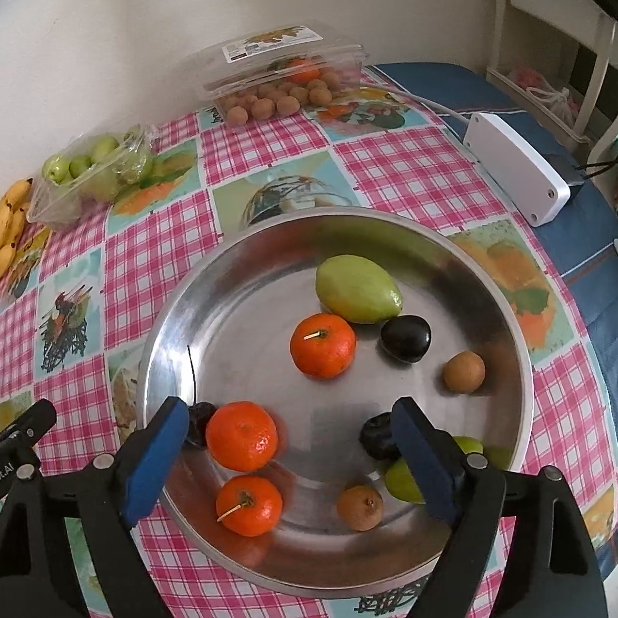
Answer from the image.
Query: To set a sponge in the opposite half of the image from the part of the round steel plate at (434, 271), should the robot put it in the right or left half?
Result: left
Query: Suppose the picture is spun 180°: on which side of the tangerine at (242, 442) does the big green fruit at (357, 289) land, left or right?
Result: left
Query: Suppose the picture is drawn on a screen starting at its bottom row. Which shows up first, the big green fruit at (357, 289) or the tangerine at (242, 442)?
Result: the tangerine
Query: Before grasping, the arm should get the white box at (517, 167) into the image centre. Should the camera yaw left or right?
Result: right
